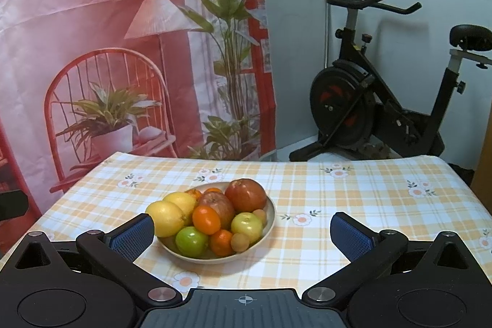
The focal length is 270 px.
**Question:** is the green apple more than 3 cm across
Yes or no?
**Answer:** Yes.

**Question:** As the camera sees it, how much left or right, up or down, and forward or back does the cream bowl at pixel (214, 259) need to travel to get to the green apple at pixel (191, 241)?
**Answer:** 3.3 cm to the left / 1.7 cm up / 2.1 cm forward.

